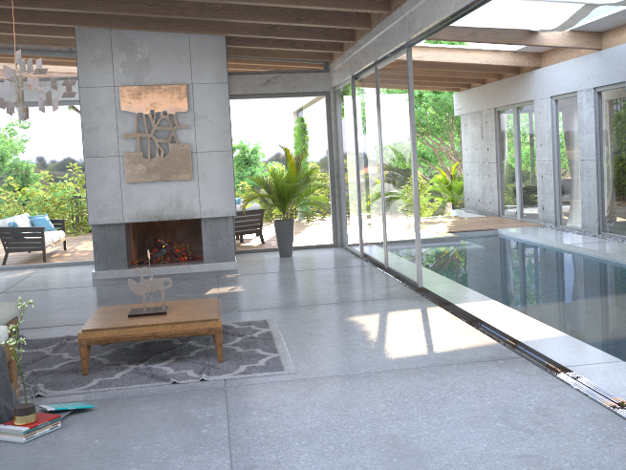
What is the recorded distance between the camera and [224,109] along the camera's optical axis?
12.2 m

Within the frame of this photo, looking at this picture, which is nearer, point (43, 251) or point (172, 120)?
point (172, 120)

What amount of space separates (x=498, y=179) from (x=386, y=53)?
9.70m

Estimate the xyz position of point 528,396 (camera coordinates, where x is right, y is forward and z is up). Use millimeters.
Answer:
(1320, 5151, -995)

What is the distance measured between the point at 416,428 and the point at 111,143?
841 cm

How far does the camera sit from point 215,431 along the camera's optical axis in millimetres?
4926

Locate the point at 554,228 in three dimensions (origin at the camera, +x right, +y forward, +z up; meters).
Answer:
(4.51, 15.56, 0.11)

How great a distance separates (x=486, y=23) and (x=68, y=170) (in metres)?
7.08

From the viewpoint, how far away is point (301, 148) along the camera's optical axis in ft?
47.6

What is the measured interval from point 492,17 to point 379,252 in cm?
372

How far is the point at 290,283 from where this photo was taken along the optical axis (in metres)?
10.7

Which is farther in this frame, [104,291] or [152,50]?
[152,50]

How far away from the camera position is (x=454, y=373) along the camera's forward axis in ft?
19.1

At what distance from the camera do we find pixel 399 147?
10142 mm

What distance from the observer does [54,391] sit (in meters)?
6.05

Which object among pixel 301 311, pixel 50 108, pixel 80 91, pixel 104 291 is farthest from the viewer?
pixel 50 108

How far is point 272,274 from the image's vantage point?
38.0ft

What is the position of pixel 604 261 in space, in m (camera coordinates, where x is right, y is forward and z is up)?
(3.98, 11.35, -0.36)

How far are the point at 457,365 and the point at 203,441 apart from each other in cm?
208

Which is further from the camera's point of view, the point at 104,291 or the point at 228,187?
the point at 228,187

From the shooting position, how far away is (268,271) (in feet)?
39.0

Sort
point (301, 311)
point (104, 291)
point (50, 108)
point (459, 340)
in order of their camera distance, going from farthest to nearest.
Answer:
point (50, 108) → point (104, 291) → point (301, 311) → point (459, 340)

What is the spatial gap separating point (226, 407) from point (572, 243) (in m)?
8.96
